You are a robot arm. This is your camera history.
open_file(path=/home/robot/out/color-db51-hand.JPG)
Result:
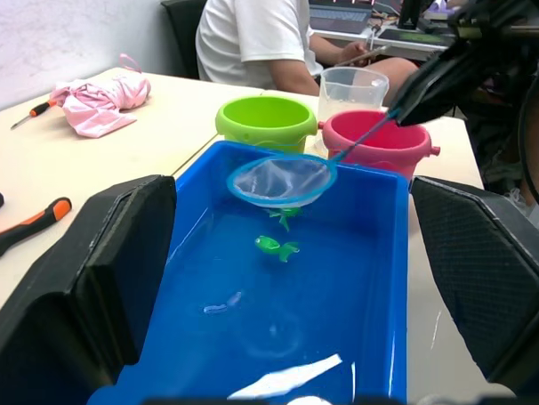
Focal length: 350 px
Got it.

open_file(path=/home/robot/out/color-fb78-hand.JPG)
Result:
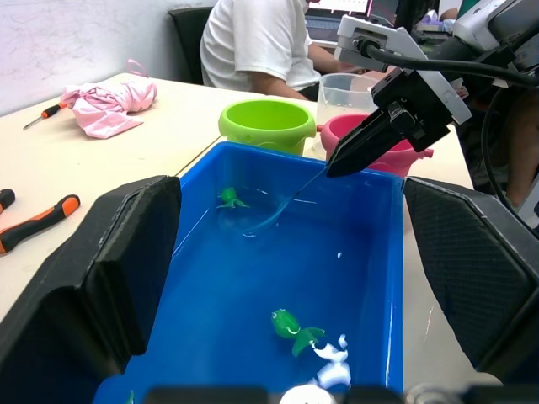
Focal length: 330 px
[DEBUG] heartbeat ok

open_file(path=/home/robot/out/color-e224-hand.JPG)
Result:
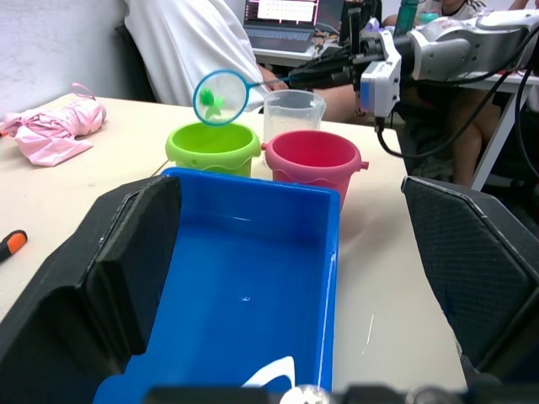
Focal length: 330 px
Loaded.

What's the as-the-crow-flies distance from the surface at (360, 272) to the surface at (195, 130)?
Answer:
26.8cm.
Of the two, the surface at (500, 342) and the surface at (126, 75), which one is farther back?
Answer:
The surface at (126, 75).
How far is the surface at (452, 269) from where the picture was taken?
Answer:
7.4cm.
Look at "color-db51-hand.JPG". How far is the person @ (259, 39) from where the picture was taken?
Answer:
87.2cm.
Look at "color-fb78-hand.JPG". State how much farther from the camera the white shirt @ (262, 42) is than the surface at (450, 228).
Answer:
80.1cm.
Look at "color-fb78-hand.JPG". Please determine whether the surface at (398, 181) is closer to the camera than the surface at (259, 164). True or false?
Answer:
True.
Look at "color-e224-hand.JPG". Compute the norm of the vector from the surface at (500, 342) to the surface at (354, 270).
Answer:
29.3cm.
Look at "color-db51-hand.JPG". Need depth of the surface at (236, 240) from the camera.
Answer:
32.8cm.
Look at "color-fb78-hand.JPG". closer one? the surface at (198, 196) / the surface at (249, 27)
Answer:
The surface at (198, 196).
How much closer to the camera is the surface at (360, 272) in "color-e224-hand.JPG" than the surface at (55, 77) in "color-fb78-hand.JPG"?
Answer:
32.8cm.
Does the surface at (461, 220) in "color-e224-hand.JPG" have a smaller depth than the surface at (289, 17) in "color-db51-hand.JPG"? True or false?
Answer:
True.
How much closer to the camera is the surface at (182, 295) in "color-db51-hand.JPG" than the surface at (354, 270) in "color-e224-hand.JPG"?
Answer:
7.2cm.
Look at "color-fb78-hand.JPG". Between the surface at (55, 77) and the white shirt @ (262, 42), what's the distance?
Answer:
49.5cm.
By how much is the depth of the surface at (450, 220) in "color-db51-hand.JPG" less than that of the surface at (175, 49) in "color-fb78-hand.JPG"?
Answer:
89.7cm.
